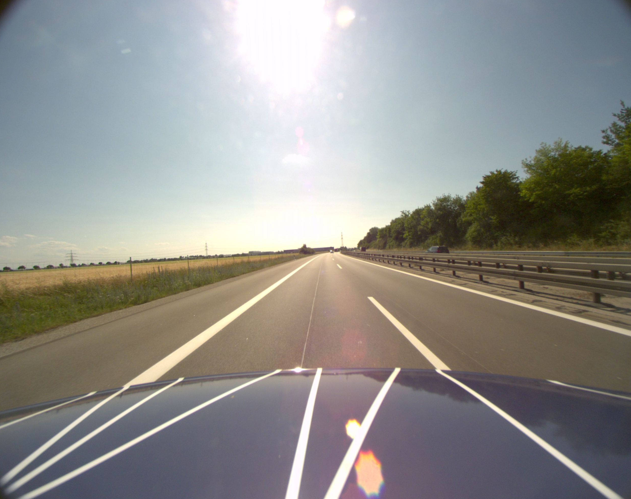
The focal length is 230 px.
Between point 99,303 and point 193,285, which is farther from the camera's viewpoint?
point 193,285

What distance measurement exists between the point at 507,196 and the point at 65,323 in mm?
42565

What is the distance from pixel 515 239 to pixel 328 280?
30.3 meters

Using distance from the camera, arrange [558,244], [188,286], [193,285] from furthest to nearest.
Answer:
[558,244]
[193,285]
[188,286]

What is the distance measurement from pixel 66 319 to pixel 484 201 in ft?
136

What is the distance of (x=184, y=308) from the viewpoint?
7140 millimetres

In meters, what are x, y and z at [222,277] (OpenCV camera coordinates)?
(-6.04, 1.83, 15.12)

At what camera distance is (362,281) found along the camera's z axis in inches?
464

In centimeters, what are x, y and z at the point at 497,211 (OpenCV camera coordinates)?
(2588, -535, 3244)

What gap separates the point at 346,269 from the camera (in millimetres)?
18760

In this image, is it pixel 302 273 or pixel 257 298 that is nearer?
pixel 257 298

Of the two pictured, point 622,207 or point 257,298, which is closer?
point 257,298

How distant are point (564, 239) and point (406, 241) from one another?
162ft

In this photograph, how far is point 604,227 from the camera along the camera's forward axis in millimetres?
19941

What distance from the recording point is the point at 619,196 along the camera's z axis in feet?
65.3

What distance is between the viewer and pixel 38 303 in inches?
293

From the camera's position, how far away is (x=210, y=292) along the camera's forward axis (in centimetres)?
995

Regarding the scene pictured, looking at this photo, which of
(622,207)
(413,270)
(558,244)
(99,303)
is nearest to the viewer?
(99,303)

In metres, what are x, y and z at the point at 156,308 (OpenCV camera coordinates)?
(-5.11, 1.90, 7.52)

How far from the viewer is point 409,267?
60.2ft

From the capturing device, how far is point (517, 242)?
28873mm

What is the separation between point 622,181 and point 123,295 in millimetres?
34912

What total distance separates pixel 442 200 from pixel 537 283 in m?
46.4
